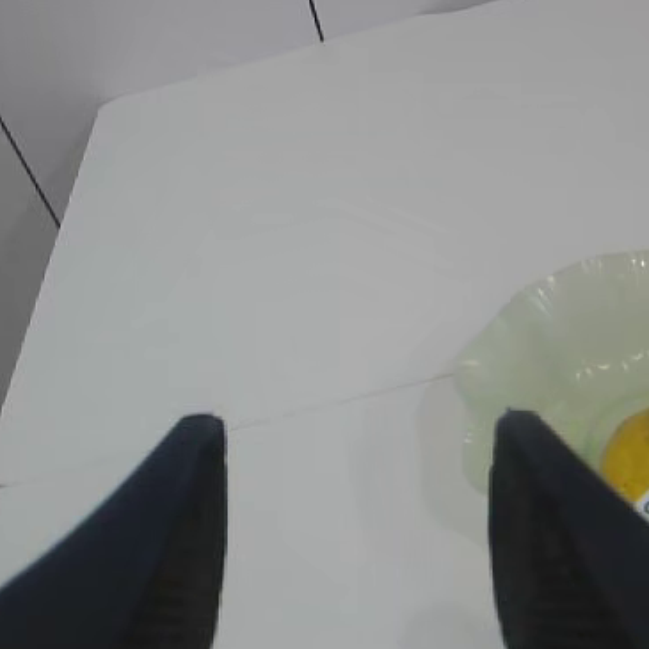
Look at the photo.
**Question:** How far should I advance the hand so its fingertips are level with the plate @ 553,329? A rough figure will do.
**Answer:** For the fingertips to be even with the plate @ 553,329, the arm must advance 36 cm.

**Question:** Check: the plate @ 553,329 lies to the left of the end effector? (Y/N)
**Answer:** N

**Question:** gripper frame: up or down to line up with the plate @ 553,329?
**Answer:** In gripper coordinates, the vertical direction toward the plate @ 553,329 is down.

